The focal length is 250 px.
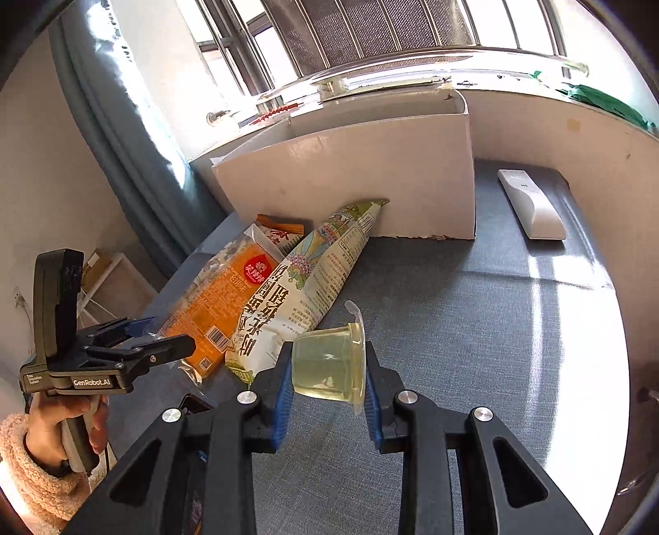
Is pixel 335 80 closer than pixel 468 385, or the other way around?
pixel 468 385

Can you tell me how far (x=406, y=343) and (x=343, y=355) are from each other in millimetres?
89

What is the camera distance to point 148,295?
0.866 m

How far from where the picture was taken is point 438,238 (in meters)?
0.223

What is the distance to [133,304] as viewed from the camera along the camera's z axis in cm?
81.3

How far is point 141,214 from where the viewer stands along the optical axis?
589mm

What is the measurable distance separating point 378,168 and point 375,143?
0.078ft

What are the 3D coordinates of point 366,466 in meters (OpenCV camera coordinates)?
(0.025, 0.107, 0.119)

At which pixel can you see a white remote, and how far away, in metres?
(531, 206), 0.175 metres

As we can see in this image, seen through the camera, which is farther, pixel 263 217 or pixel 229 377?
pixel 263 217

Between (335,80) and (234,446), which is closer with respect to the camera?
(234,446)

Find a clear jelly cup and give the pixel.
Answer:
[330, 366]

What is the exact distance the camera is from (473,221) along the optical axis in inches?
7.63

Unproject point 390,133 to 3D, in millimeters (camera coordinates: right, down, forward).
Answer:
(51, -117, 166)

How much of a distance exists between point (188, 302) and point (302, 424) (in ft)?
0.515

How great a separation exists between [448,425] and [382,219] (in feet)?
0.669

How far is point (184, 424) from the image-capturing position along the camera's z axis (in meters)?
0.061

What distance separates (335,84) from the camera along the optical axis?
1.768 feet

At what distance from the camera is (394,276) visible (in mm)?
213
